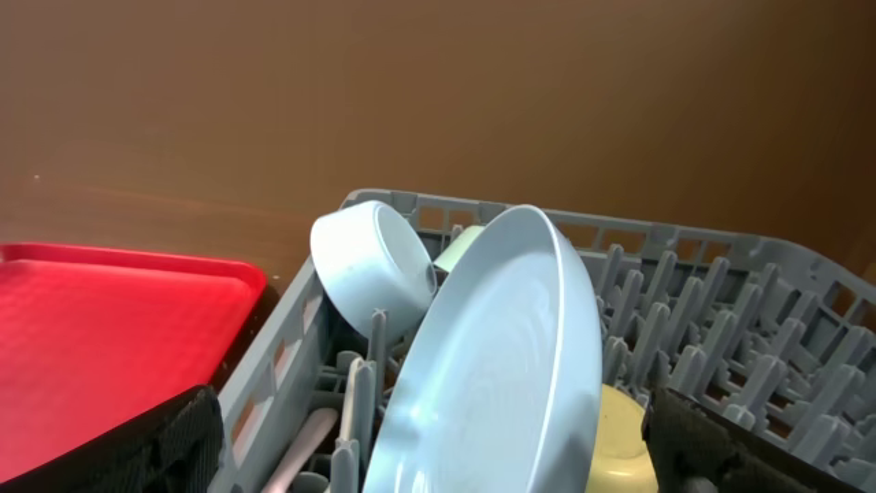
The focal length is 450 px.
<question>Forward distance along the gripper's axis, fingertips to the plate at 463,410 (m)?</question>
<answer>0.106 m</answer>
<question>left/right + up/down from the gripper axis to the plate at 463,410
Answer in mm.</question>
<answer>15 mm right, 106 mm down</answer>
